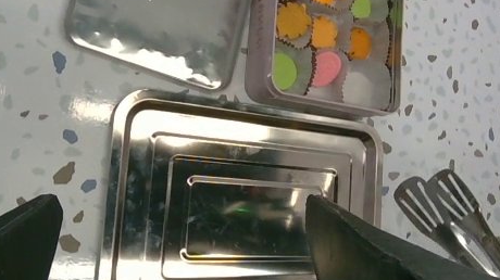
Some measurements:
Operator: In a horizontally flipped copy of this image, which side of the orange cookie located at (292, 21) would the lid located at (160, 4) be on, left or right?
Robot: right
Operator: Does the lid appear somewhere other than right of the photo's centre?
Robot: yes
